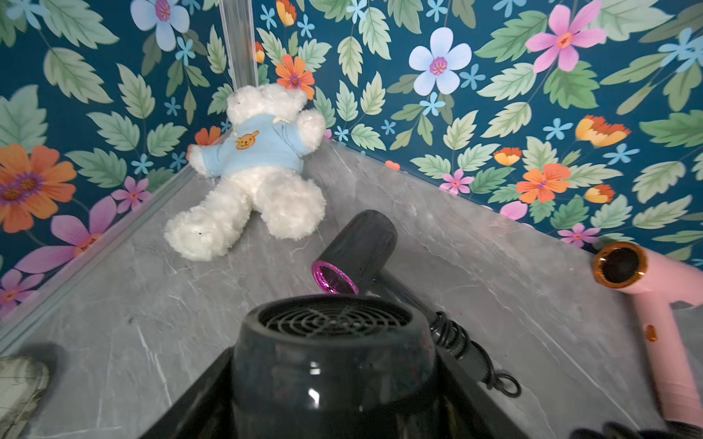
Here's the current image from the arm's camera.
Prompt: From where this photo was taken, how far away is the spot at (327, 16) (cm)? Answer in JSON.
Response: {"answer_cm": 39.0}

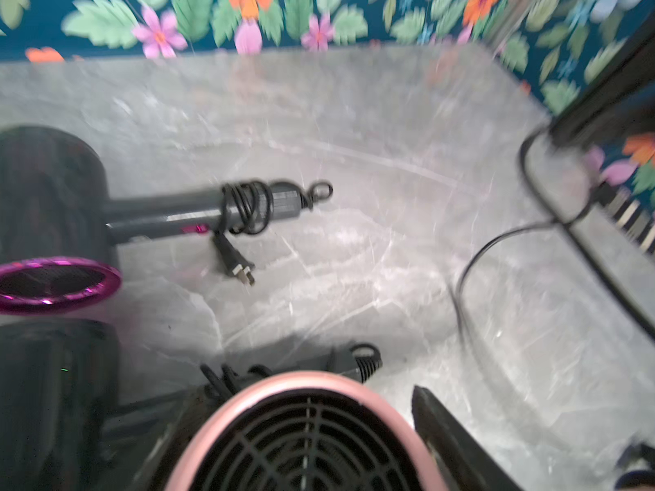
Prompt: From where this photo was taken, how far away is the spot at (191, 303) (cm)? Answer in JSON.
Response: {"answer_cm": 22.9}

